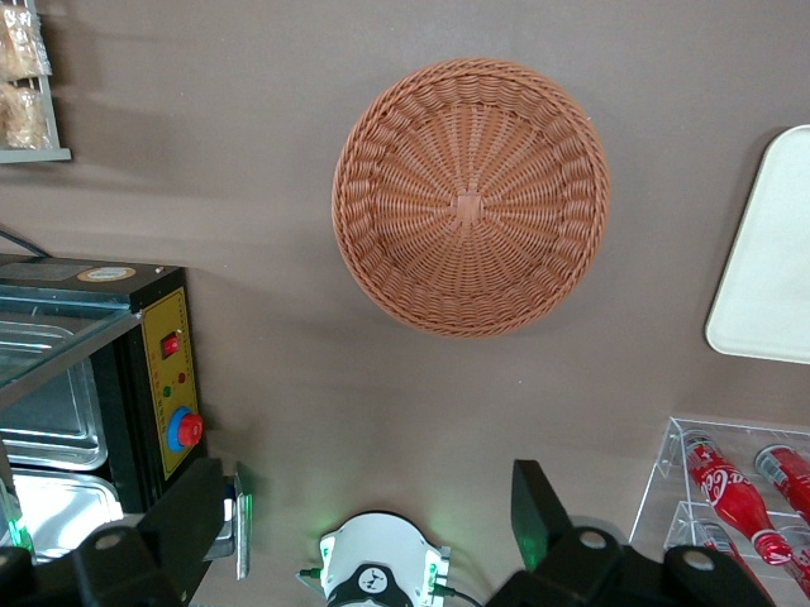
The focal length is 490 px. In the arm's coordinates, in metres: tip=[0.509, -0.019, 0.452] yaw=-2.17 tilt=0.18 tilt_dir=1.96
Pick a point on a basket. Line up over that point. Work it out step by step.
Basket: at (471, 192)
Spot straight below the gripper: (433, 237)
Error right in the picture ≈ 0.043 m
Error up in the picture ≈ 0.052 m
Picture right, in the arm's axes = (cos(yaw), sin(yaw)) = (cos(-2.17), sin(-2.17)) = (-0.564, -0.826)
Picture up, in the arm's axes = (-sin(yaw), cos(yaw)) = (0.826, -0.564)
Move = error right × picture right + error up × picture up = 0.043 × (-0.564, -0.826) + 0.052 × (0.826, -0.564) = (0.019, -0.065) m
Target = tip + move = (0.509, -0.019) + (0.019, -0.065) = (0.528, -0.084) m
Distance to move = √(0.019² + (-0.065)²) = 0.068 m
Lined up to begin with (within 0.02 m)? 0.068 ≥ 0.02, so no
